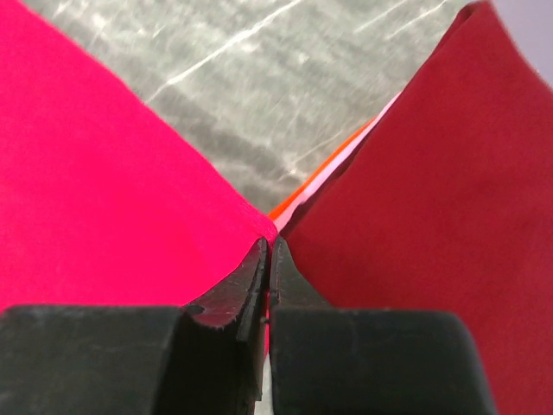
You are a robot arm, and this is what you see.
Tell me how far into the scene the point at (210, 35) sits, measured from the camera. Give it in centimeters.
23.2 centimeters
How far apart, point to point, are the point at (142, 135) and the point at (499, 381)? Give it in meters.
0.235 meters
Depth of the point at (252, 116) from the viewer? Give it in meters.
0.239 meters
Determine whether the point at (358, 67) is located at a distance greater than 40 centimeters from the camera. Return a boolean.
false
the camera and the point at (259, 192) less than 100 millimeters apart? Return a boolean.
false
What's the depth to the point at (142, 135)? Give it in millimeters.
205 millimeters
